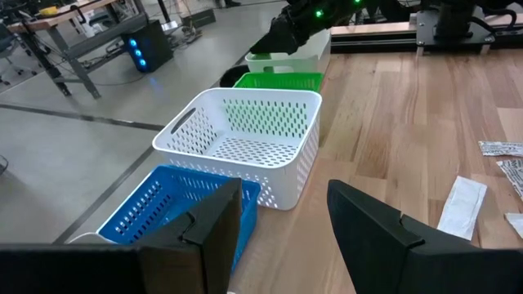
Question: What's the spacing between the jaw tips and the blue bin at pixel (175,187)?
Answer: 0.281 m

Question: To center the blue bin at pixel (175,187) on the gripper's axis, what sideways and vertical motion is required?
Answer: left by 0.130 m / down by 0.115 m

